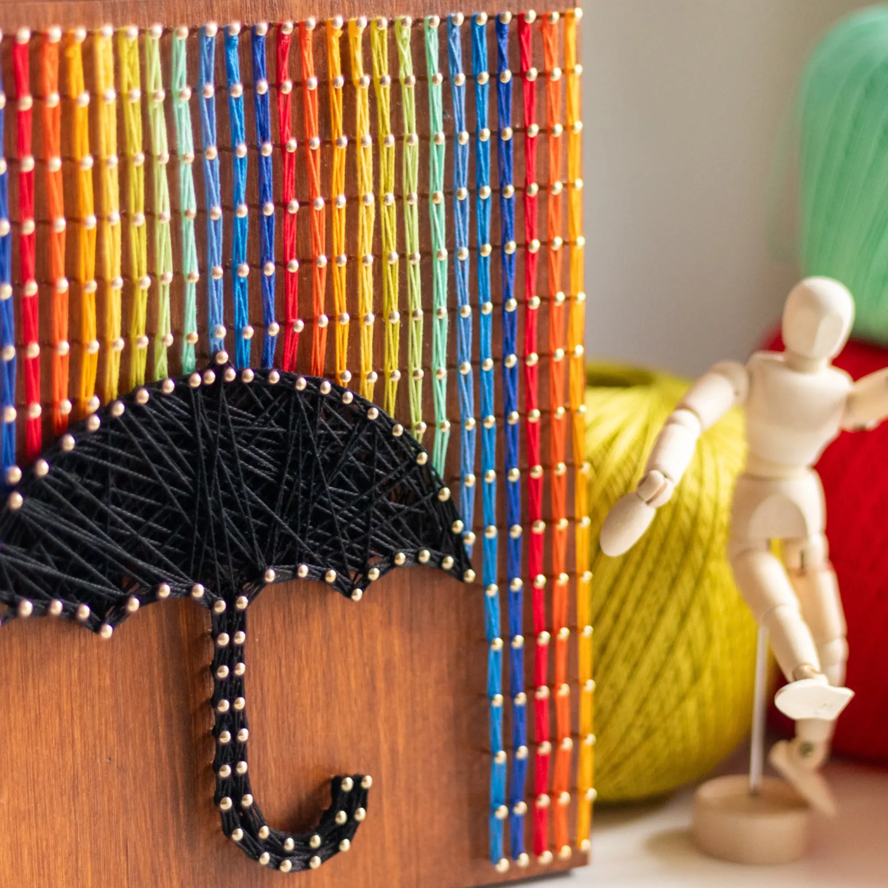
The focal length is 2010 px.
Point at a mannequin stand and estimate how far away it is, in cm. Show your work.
Location: (752, 801)
Edges: (749, 861), (761, 629)
Apparent span = √((761 - 749)² + (861 - 629)²) = 232 px
True span ≈ 4.9 cm
Depth = focal length × true span / apparent span = 2010 × 4.9 / 232 = 42.5 cm
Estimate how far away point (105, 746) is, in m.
0.37
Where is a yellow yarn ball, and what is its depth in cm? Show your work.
Location: (663, 600)
Edges: (653, 373), (671, 789)
Apparent span = √((671 - 653)² + (789 - 373)²) = 416 px
True span ≈ 8.9 cm
Depth = focal length × true span / apparent span = 2010 × 8.9 / 416 = 43.0 cm
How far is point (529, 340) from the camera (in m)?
0.39
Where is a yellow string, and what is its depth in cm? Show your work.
Location: (576, 425)
Edges: (576, 9), (582, 848)
Apparent span = √((582 - 576)² + (848 - 9)²) = 839 px
True span ≈ 16.7 cm
Depth = focal length × true span / apparent span = 2010 × 16.7 / 839 = 40.0 cm
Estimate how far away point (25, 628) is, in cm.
36.0
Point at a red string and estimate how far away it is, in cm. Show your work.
Location: (530, 431)
Edges: (524, 15), (536, 854)
Apparent span = √((536 - 524)² + (854 - 15)²) = 839 px
True span ≈ 16.5 cm
Depth = focal length × true span / apparent span = 2010 × 16.5 / 839 = 39.5 cm
